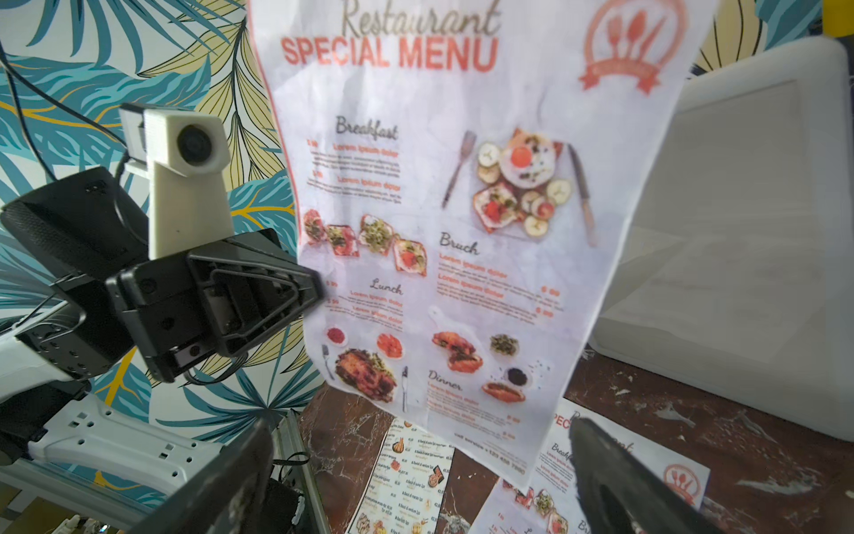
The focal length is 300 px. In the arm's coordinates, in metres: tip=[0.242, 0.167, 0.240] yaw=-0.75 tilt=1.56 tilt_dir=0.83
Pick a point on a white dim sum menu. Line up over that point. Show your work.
White dim sum menu: pixel (406, 476)
Spot straight below the gripper: below the image
Offset right in the image ≈ -0.215 m
Offset up in the image ≈ 0.166 m
Image right, in the arm's axes = (cos(yaw), sin(yaw)) = (cos(-0.75), sin(-0.75)) = (0.732, -0.682)
Image up, in the arm's axes = (-sin(yaw), cos(yaw)) = (0.682, 0.732)
Move = offset right · image right + offset up · image up = -0.215 · (0.732, -0.682) + 0.166 · (0.682, 0.732) = (-0.044, 0.268) m
Target = tip + move = (0.242, 0.167) + (-0.044, 0.268) = (0.198, 0.435) m
Distance to move = √((-0.044)² + 0.268²) = 0.272 m
Lined up to begin with (within 0.02 m)? 0.272 ≥ 0.02, so no
